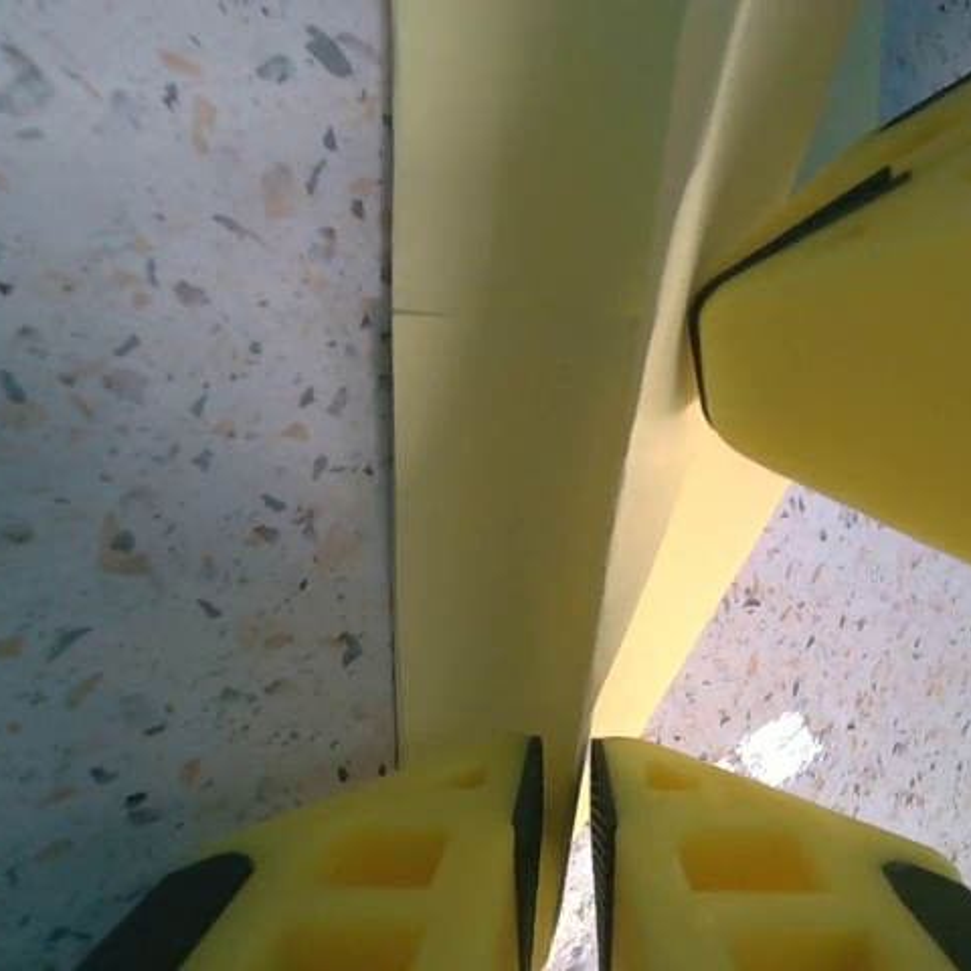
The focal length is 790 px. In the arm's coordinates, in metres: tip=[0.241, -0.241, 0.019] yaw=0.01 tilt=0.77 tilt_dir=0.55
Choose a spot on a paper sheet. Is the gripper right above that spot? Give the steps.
Paper sheet: at (593, 150)
Where the gripper would land: (566, 773)
Gap right in the picture: about 0.000 m
Gap up in the picture: about 0.071 m
Picture right, in the arm's axes = (cos(yaw), sin(yaw)) = (cos(0.01), sin(0.01)) = (1.000, 0.010)
Picture up, in the arm's axes = (-sin(yaw), cos(yaw)) = (-0.010, 1.000)
Move = gap right * picture right + gap up * picture up = 0.000 * (1.000, 0.010) + 0.071 * (-0.010, 1.000) = (-0.001, 0.071) m
New position = tip + move = (0.241, -0.241) + (-0.001, 0.071) = (0.240, -0.170) m
Distance to move = sqrt((-0.001)^2 + 0.071^2) = 0.071 m
Lined up (within 0.02 m)? 0.071 >= 0.02, so no
